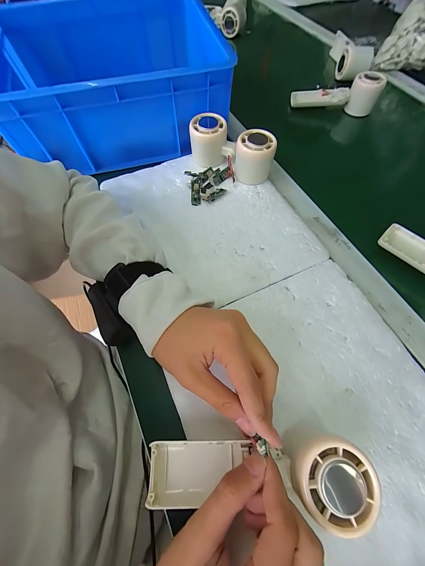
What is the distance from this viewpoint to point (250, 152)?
1.040 feet

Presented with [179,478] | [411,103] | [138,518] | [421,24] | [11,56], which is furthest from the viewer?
[411,103]

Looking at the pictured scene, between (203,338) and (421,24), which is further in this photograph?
(421,24)

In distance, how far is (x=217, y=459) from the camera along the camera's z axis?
0.192 metres

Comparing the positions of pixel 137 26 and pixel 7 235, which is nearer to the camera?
pixel 7 235

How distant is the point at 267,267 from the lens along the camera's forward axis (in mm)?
295

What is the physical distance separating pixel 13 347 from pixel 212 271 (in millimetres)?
215

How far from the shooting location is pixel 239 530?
15.8 cm

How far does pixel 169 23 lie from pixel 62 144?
305 millimetres

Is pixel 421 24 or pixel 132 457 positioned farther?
pixel 421 24

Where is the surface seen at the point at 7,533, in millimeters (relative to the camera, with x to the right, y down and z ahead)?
(-178, 217, 199)

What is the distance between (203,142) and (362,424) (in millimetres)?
395

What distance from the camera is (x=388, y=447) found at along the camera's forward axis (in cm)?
21.3

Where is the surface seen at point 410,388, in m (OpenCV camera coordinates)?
(0.204, 0.109, 0.236)

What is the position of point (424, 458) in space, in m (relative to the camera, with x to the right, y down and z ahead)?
(0.194, 0.161, 0.210)

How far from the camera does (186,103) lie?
1.102 feet

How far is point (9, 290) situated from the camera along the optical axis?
184mm

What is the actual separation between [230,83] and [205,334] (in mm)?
362

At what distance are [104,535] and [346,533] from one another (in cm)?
24.9

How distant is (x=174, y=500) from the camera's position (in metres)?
0.180

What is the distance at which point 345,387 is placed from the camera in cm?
23.5

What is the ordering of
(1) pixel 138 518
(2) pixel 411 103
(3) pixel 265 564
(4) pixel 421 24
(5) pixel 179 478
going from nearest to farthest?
(3) pixel 265 564, (5) pixel 179 478, (1) pixel 138 518, (4) pixel 421 24, (2) pixel 411 103

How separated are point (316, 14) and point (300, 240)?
1.018 m
